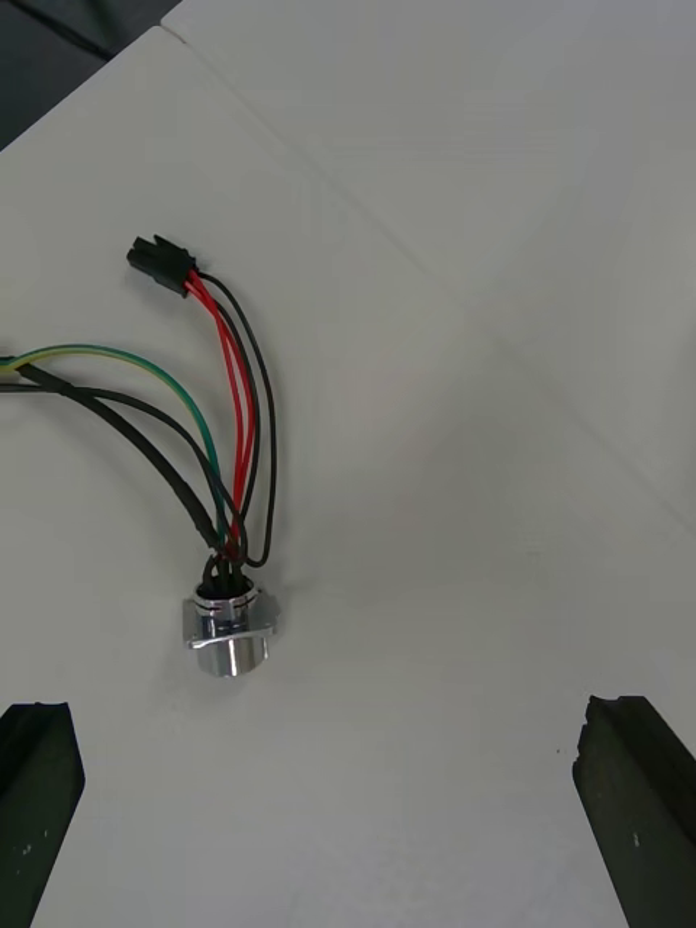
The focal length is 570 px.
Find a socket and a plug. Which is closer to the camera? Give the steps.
Socket: pixel (229, 638), depth: about 19.8 cm
Plug: pixel (160, 266), depth: about 22.0 cm
Depths: 19.8 < 22.0
Answer: socket
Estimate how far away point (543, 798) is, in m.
0.23
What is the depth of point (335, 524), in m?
0.23
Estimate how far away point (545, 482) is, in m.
0.24
